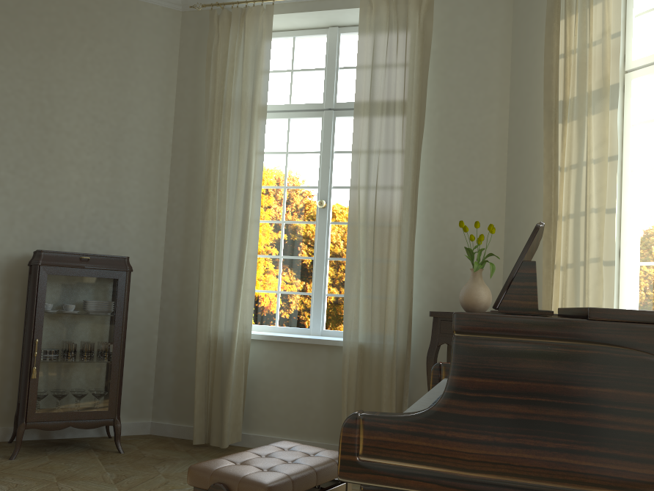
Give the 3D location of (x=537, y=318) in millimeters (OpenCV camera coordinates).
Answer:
(453, 156, 1392)

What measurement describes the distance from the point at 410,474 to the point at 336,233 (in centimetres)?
385

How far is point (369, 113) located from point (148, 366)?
2.65 m

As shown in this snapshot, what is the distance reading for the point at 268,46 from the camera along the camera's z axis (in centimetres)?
503

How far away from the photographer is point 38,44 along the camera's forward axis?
4958 millimetres

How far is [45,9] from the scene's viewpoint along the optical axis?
4995 millimetres

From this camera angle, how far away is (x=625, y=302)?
3975 millimetres

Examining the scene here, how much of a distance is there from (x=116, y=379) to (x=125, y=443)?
23.3 inches

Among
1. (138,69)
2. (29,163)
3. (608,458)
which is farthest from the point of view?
(138,69)

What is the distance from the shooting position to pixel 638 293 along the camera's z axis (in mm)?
3918

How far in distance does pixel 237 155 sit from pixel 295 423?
2.08 metres

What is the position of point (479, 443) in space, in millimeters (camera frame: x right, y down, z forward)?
(331, 429, 1403)

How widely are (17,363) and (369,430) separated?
410 centimetres

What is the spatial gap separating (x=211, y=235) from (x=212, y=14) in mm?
1771

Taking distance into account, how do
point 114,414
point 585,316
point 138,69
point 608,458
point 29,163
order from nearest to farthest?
point 608,458, point 585,316, point 114,414, point 29,163, point 138,69

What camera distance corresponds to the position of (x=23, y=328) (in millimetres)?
4821

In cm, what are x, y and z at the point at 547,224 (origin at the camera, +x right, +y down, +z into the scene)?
(135, -13, 396)

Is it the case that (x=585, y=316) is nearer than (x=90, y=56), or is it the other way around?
(x=585, y=316)

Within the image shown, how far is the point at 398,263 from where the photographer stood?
14.9 ft

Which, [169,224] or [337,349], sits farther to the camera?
[169,224]

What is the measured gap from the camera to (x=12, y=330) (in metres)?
4.79

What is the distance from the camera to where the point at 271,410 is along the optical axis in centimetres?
493
